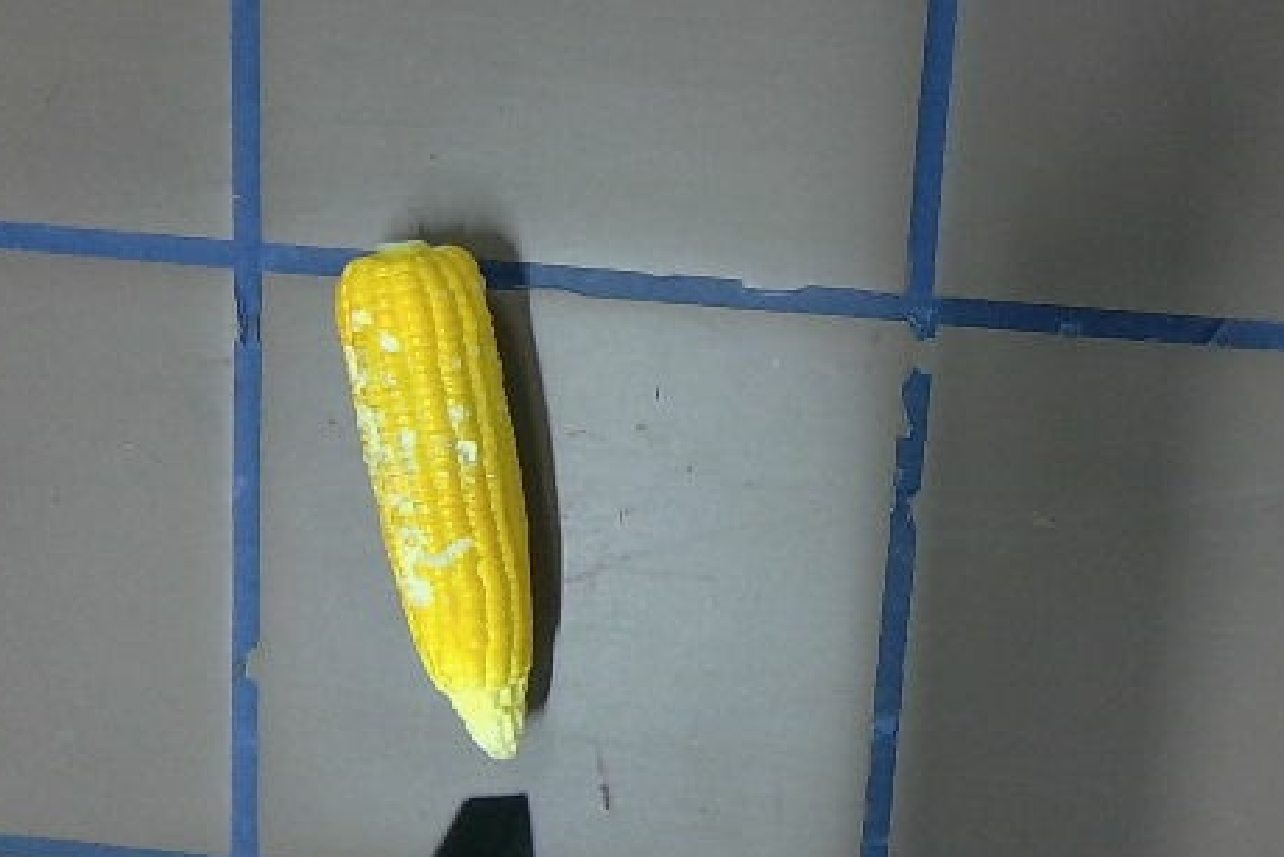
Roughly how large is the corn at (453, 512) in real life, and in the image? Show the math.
True size ≈ 18.1 cm
Edge pixels: (399, 247), (503, 758)
Size in pixels = sqrt((503 - 399)^2 + (758 - 247)^2) = 521 px
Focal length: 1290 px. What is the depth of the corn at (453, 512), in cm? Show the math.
Depth = focal length * true size / size in pixels = 1290 * 18.1 / 521 = 44.8 cm
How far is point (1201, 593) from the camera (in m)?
0.461
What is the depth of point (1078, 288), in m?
0.444
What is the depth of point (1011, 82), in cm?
43.4
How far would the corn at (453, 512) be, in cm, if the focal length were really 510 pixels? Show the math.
Depth = focal length * true size / size in pixels = 510 * 18.1 / 521 = 17.7 cm
